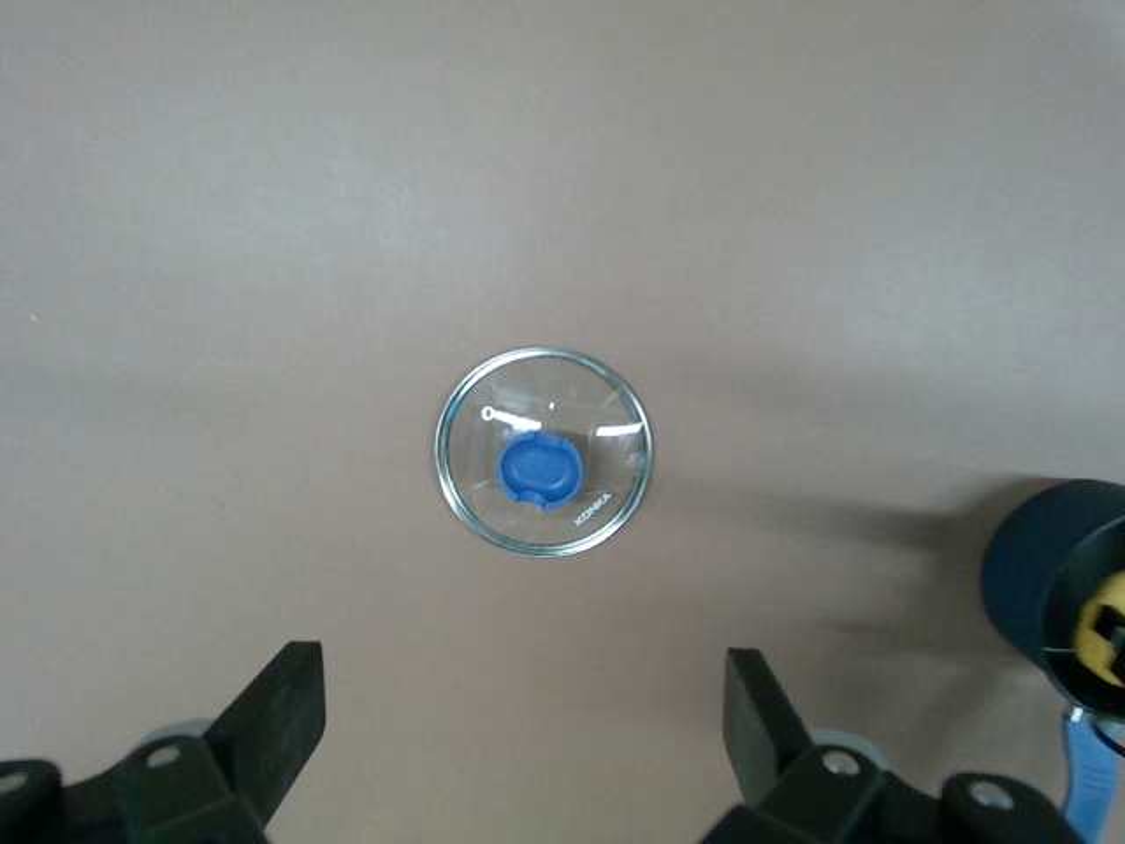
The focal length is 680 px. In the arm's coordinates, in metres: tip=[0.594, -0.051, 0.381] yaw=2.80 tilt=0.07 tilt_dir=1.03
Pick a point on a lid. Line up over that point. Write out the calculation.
Lid: at (544, 452)
Where the gripper would land: (560, 443)
Gap right in the picture ≈ -0.013 m
Gap up in the picture ≈ -0.007 m
Picture right, in the arm's axes = (cos(yaw), sin(yaw)) = (cos(2.80), sin(2.80)) = (-0.942, 0.335)
Picture up, in the arm's axes = (-sin(yaw), cos(yaw)) = (-0.335, -0.942)
Move = gap right * picture right + gap up * picture up = -0.013 * (-0.942, 0.335) + (-0.007) * (-0.335, -0.942) = (0.015, 0.002) m
New position = tip + move = (0.594, -0.051) + (0.015, 0.002) = (0.609, -0.049) m
Length of the move = sqrt(0.015^2 + 0.002^2) = 0.015 m
Already lined up (within 0.02 m)? 0.015 < 0.02, so yes
